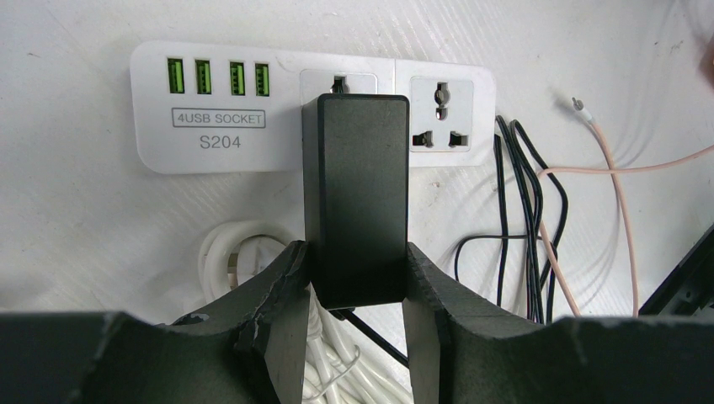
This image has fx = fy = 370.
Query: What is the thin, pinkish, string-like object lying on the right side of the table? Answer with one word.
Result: Cable
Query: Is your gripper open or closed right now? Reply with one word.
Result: Closed
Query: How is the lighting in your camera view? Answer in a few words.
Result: Bright enough to see clearly
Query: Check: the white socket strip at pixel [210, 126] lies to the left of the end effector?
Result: yep
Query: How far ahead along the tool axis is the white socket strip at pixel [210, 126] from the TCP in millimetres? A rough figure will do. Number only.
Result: 44
